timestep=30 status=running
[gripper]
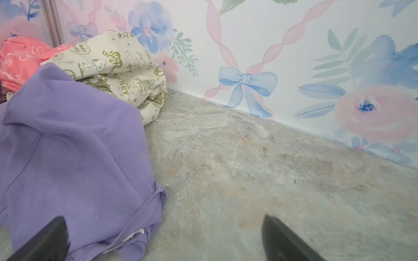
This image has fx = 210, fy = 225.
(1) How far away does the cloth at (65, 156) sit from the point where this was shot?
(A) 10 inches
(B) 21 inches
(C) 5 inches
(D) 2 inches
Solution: (A) 10 inches
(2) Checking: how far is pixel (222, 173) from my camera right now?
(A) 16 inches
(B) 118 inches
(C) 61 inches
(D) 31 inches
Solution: (A) 16 inches
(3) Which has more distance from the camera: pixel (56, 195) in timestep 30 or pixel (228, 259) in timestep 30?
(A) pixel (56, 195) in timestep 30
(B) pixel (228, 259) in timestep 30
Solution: (B) pixel (228, 259) in timestep 30
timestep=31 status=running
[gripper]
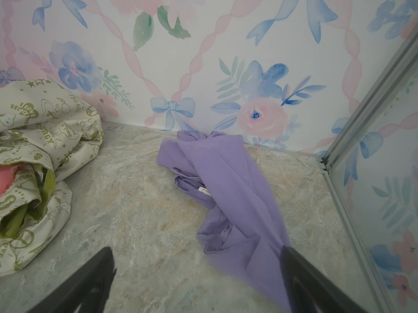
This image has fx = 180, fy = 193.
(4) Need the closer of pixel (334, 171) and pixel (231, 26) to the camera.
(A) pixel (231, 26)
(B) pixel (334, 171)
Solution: (A) pixel (231, 26)
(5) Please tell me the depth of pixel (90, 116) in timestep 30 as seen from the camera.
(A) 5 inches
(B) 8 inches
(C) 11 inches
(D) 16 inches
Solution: (C) 11 inches
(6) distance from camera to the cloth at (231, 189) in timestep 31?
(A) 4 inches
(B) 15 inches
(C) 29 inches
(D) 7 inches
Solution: (B) 15 inches
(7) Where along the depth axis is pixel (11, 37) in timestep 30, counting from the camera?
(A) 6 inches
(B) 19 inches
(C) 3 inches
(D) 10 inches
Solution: (B) 19 inches
